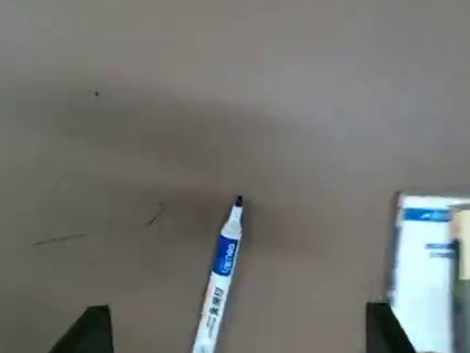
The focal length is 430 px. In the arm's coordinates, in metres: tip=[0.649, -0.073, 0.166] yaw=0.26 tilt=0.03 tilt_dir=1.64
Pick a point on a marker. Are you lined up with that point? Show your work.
Marker: at (232, 232)
Spot straight below the gripper: (254, 212)
Offset right in the picture ≈ -0.017 m
Offset up in the picture ≈ -0.013 m
Picture right, in the arm's axes = (cos(yaw), sin(yaw)) = (cos(0.26), sin(0.26)) = (0.966, 0.257)
Picture up, in the arm's axes = (-sin(yaw), cos(yaw)) = (-0.257, 0.966)
Move = offset right · picture right + offset up · picture up = -0.017 · (0.966, 0.257) + (-0.013) · (-0.257, 0.966) = (-0.013, -0.017) m
New position = tip + move = (0.649, -0.073) + (-0.013, -0.017) = (0.636, -0.090) m
Distance to move = √((-0.013)² + (-0.017)²) = 0.021 m
Lined up (within 0.02 m)? 0.021 ≥ 0.02, so no
